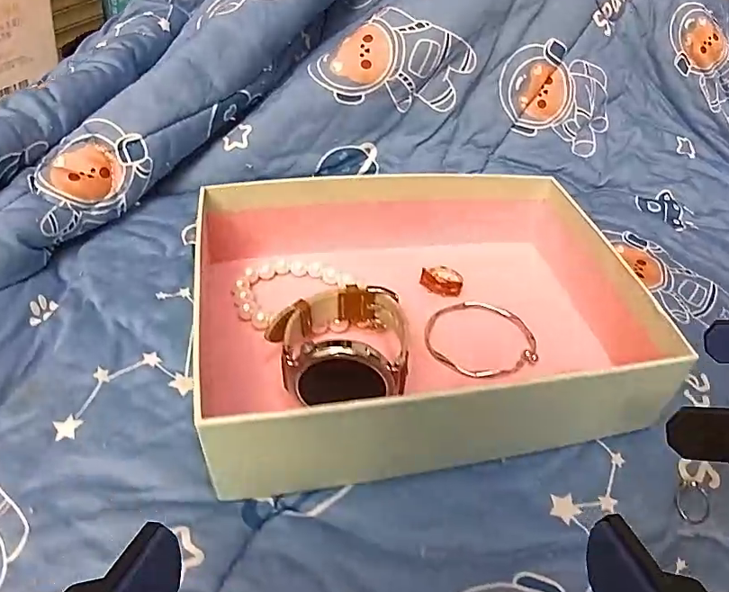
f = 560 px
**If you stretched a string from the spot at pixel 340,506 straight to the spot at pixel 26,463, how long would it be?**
0.126 meters

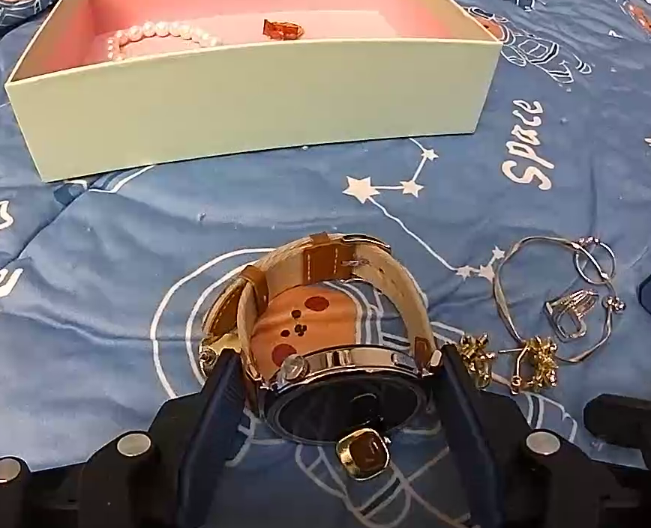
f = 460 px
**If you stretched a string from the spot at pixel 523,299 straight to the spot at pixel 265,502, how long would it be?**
0.106 meters

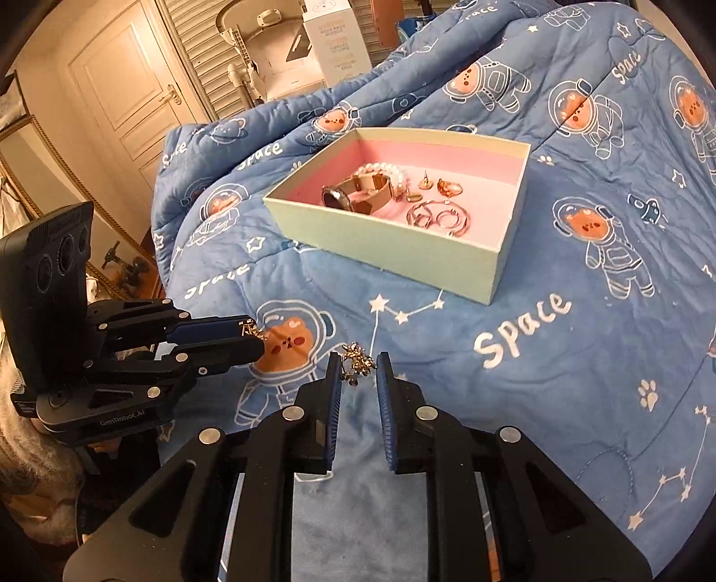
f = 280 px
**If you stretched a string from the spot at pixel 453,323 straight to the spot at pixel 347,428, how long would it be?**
0.087 meters

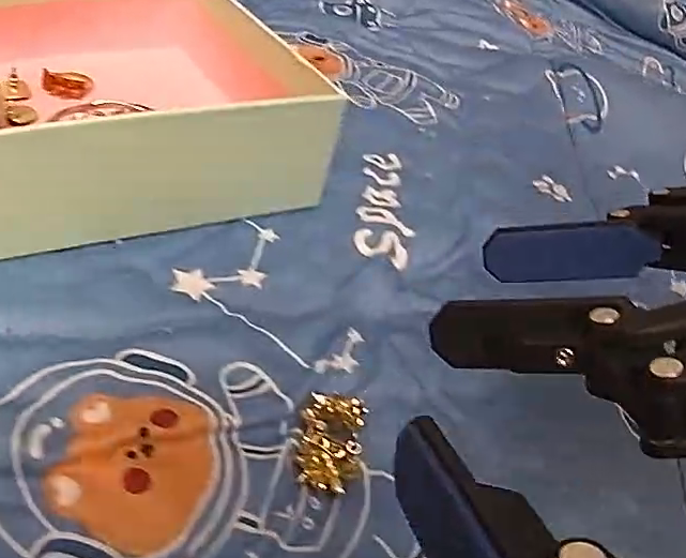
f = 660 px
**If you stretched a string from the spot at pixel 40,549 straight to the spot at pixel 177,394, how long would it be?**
0.057 meters

